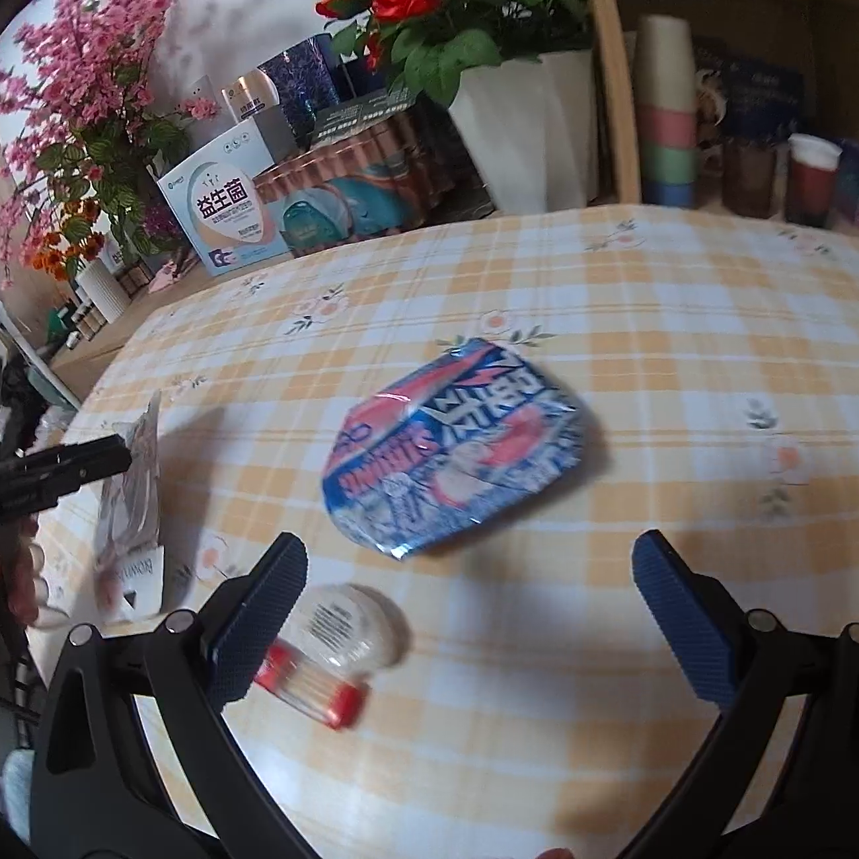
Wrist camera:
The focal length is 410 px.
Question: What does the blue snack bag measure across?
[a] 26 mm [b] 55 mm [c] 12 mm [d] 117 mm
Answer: [d]

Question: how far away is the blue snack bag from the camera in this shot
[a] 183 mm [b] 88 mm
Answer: [a]

